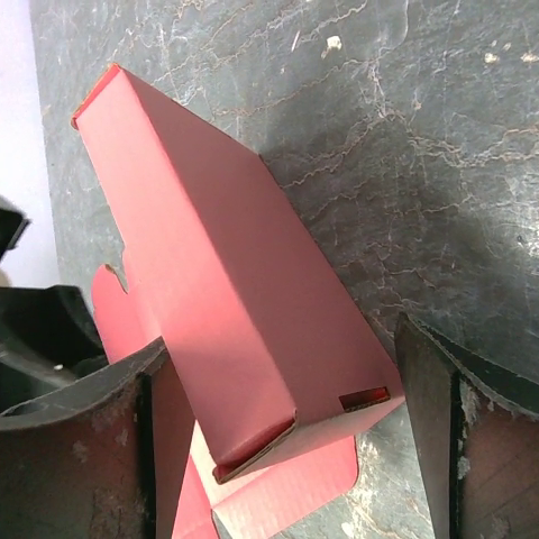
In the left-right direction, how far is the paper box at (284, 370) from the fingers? My estimate is 0.003 m left.
